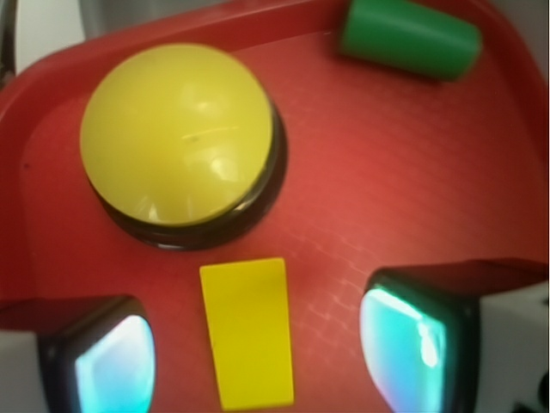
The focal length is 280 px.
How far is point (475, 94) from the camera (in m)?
0.14
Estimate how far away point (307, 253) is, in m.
0.12
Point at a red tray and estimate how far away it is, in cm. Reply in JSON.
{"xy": [361, 207], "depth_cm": 13.0}
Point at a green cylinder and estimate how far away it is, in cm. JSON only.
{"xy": [411, 40], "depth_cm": 12.0}
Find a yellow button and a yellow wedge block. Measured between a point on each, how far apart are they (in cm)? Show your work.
Yellow button: at (179, 133), depth ≈ 9.8 cm
Yellow wedge block: at (247, 330), depth ≈ 10.3 cm
Offset across the image ≈ 7.4 cm
Depth offset = 10.3 - 9.8 = 0.5 cm
Distance = √(offset across the image² + depth offset²) = √(7.4² + 0.5²) = 7.4 cm
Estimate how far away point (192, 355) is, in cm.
11.6
